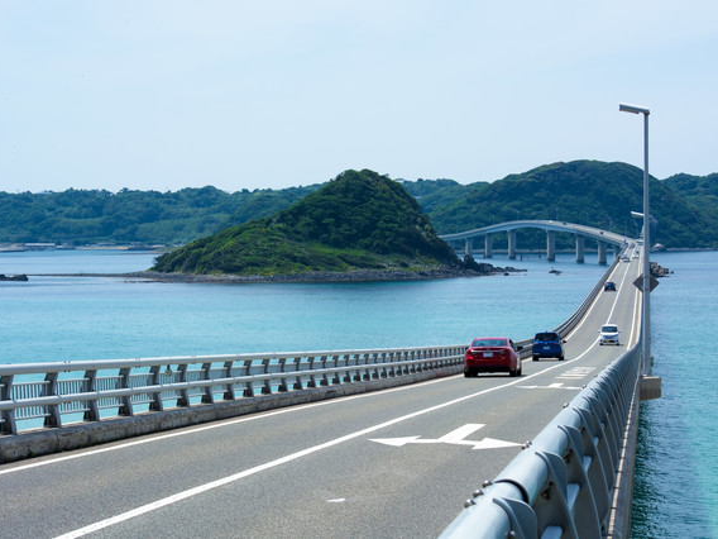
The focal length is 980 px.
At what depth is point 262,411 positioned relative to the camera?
21.1 meters

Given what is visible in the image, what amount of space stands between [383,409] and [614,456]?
1041 cm

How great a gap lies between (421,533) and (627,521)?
197 inches

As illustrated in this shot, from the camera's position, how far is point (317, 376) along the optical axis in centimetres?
2673

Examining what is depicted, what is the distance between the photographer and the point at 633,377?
30.5 meters

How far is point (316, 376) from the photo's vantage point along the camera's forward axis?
1047 inches

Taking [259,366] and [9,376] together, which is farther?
[259,366]

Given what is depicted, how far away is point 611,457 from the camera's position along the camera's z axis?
10.4 m

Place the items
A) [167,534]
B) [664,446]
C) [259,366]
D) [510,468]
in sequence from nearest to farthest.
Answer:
1. [510,468]
2. [167,534]
3. [259,366]
4. [664,446]

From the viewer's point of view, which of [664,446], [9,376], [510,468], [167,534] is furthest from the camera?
[664,446]

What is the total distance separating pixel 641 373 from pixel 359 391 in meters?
13.3

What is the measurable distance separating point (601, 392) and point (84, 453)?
708 cm

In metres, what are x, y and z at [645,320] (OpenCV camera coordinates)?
(12.40, 2.22, 42.11)

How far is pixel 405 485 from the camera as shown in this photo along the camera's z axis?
11243 mm

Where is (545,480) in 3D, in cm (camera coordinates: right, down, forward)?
(82, 93, 428)

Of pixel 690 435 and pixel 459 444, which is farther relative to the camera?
pixel 690 435

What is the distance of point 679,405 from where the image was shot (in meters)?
48.5

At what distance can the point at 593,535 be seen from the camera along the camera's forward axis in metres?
6.02

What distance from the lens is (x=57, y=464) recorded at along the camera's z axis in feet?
40.3

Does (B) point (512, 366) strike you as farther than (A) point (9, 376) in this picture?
Yes

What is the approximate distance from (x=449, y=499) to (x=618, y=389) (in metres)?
8.03

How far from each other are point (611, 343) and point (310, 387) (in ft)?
157

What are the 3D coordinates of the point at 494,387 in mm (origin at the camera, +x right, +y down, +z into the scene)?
(4276, 3721, 30667)
